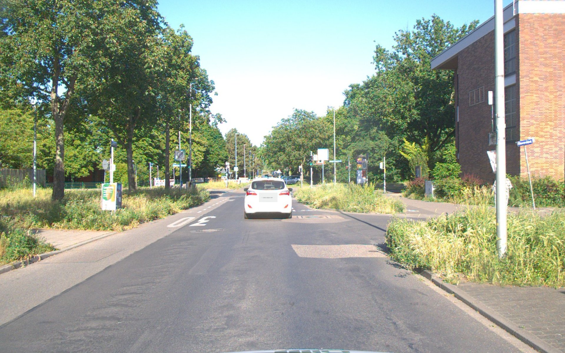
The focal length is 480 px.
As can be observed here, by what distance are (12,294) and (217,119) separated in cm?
3040

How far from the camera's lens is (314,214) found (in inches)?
758

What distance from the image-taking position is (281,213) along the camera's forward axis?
17.4 m

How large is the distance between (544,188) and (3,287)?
2076 cm

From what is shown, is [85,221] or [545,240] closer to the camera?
[545,240]

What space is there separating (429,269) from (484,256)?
33.3 inches

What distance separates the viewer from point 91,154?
75551mm

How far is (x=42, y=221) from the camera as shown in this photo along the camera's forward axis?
14.2 metres

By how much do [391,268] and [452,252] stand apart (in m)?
1.04

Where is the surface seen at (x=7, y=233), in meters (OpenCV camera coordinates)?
(-5.54, 1.13, 9.41)

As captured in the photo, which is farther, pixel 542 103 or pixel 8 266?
pixel 542 103

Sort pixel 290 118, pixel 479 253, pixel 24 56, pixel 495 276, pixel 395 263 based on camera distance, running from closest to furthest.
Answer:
pixel 495 276 → pixel 479 253 → pixel 395 263 → pixel 24 56 → pixel 290 118

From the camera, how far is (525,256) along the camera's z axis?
671 centimetres

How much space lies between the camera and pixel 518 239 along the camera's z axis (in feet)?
22.7

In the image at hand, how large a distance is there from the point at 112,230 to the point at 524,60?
2217 centimetres

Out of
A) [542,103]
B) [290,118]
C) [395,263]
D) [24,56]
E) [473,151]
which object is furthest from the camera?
[290,118]

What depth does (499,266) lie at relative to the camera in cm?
657

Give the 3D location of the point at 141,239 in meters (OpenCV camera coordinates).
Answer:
(-3.69, 1.61, 12.08)

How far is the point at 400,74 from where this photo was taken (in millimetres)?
43905

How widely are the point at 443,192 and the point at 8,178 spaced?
87.2 ft

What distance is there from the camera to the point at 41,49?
1349 cm

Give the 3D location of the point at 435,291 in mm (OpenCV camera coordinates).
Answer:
(1988, 1506, 6341)

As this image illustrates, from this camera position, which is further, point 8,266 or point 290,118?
point 290,118
